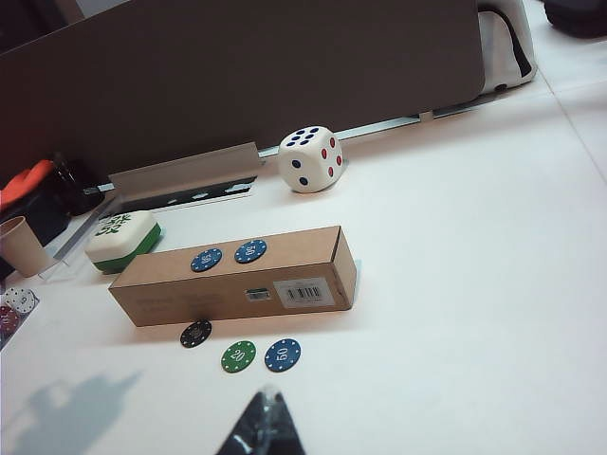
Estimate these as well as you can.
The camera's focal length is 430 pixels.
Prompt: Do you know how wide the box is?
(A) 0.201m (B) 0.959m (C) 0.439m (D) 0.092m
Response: D

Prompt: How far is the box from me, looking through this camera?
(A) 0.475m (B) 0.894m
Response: A

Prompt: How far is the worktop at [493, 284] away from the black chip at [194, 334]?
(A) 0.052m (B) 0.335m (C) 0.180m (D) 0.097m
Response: B

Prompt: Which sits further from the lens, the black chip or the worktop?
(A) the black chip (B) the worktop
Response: A

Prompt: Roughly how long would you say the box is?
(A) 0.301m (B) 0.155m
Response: A

